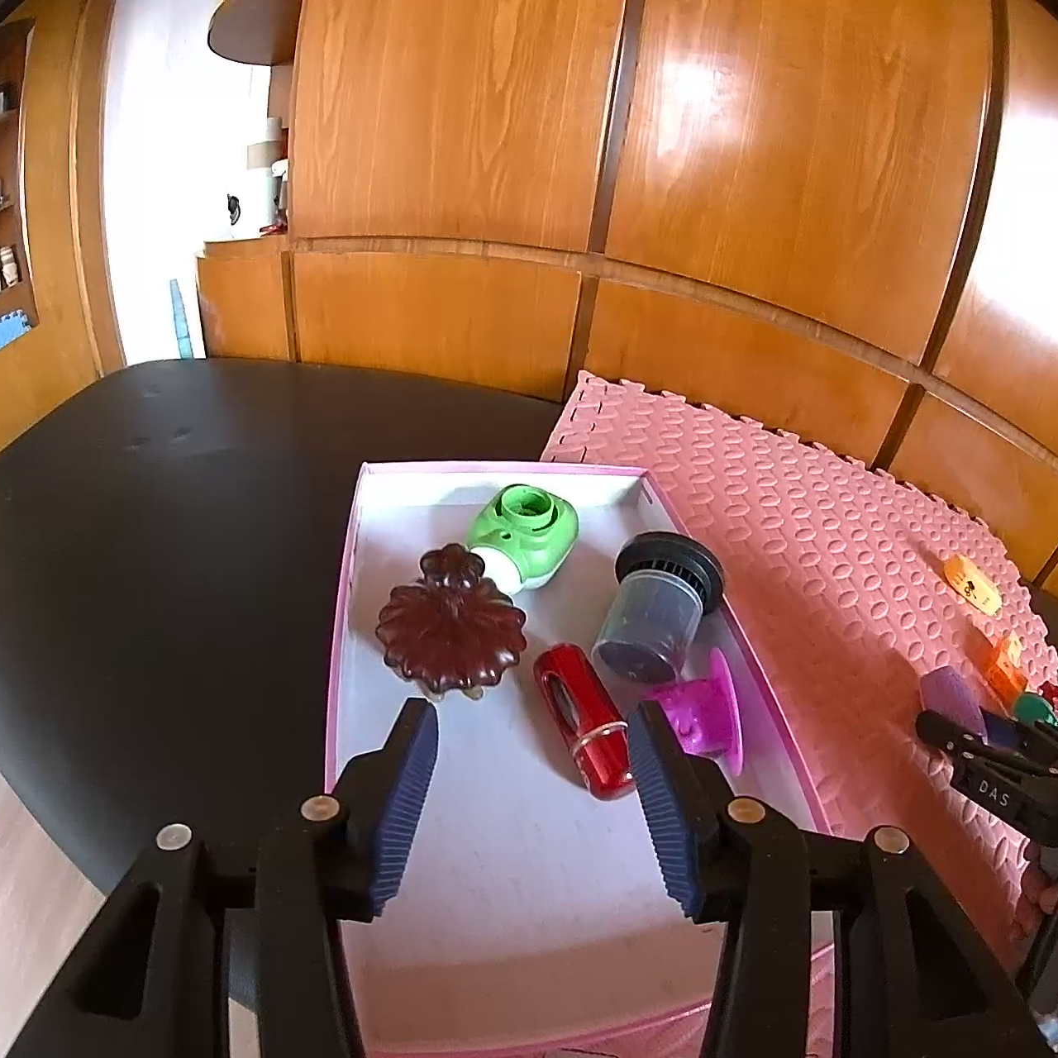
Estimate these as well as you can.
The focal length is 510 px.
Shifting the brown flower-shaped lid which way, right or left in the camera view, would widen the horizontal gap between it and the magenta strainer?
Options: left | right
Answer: left
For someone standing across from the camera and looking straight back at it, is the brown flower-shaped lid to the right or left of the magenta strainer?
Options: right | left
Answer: right
